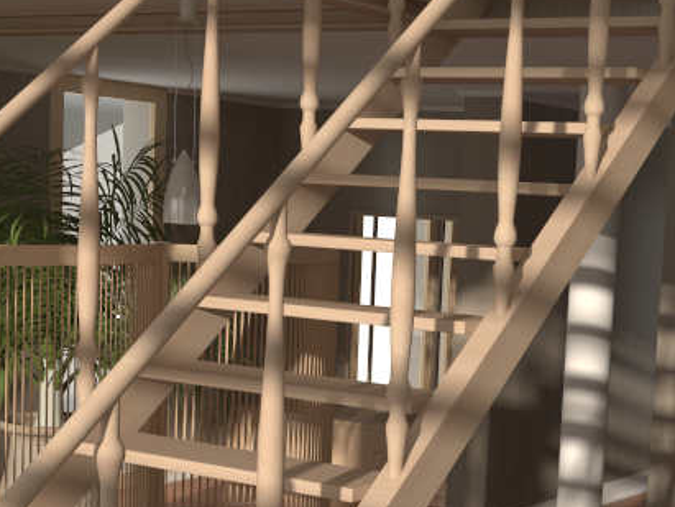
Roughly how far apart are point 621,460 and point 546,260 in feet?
19.0

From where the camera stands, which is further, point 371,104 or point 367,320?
point 371,104

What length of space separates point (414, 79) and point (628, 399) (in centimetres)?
635

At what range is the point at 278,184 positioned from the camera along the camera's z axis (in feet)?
9.09

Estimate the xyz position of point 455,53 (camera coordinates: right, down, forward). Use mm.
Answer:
(478, -799, 5927)

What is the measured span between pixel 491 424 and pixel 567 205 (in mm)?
4144

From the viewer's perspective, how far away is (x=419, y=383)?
30.3ft

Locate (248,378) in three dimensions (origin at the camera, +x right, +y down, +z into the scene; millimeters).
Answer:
(-212, 302, 3557)

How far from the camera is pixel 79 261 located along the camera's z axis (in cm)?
367

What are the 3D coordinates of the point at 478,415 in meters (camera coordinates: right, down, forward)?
(0.32, 0.37, 3.35)

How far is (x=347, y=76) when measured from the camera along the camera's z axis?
7.37m

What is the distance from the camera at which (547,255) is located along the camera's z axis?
3582 millimetres

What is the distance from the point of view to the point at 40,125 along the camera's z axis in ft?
27.2

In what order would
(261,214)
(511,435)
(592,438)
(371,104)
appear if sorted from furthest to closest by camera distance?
(511,435) → (592,438) → (371,104) → (261,214)

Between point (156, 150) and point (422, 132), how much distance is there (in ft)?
15.8

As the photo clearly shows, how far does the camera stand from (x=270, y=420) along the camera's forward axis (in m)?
2.78

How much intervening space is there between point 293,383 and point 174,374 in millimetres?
341

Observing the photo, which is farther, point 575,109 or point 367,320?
point 575,109

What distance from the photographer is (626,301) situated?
353 inches

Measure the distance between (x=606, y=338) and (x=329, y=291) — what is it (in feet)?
6.42

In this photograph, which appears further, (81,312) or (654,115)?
(654,115)

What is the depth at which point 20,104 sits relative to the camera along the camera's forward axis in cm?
348

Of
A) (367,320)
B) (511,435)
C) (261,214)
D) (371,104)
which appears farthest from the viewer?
(511,435)
